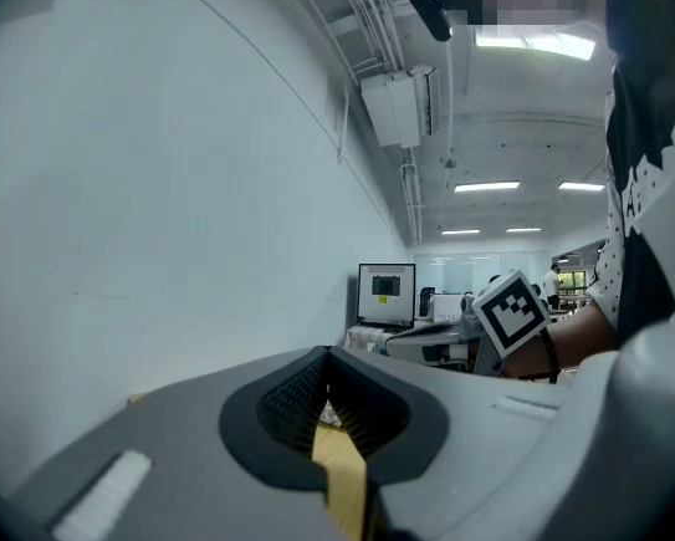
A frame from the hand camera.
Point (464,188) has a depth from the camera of 113.6 inches.
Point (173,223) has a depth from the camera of 15.5 inches.
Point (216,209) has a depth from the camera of 20.2 inches.
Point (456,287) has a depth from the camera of 210.4 inches.
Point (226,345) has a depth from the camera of 22.0 inches.
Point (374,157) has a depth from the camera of 104.0 inches.
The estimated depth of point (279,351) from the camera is 31.4 inches.
